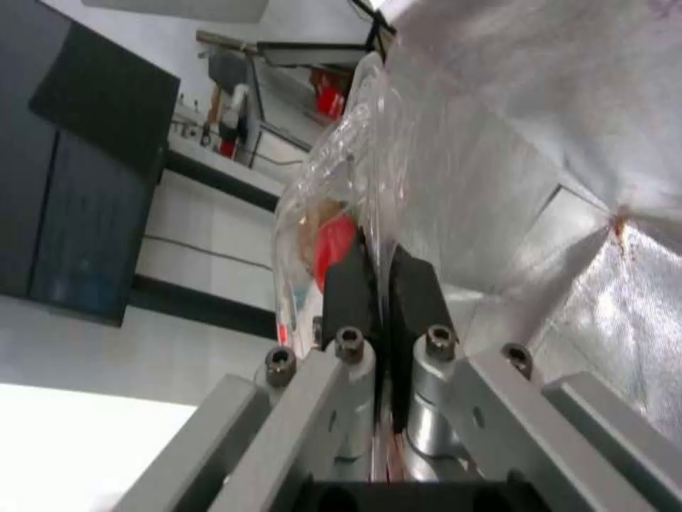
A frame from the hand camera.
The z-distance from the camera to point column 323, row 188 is 0.148 m.
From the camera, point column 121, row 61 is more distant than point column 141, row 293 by 0.295 m.
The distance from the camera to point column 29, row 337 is 0.655 m.
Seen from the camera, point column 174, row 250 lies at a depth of 1.060 m.
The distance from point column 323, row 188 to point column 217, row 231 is 1.191 m.
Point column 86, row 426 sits 0.691 m from the camera.
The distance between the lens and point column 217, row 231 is 1.251 m.
